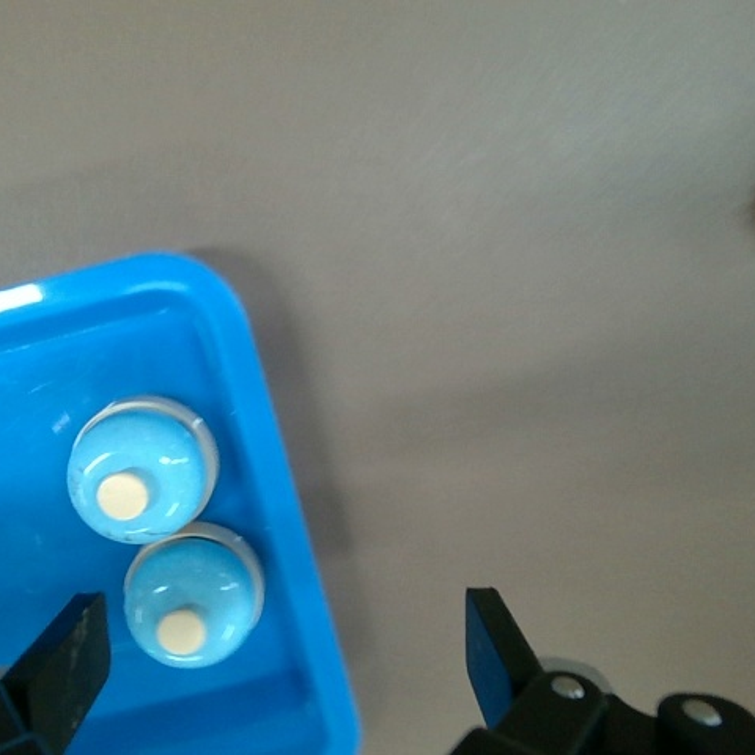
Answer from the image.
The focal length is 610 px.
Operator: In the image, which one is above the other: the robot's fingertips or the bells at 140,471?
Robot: the bells at 140,471
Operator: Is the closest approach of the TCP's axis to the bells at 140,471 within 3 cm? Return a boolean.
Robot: false
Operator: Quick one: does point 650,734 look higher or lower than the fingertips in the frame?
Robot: lower
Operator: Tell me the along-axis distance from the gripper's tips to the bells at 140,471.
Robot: approximately 82 mm
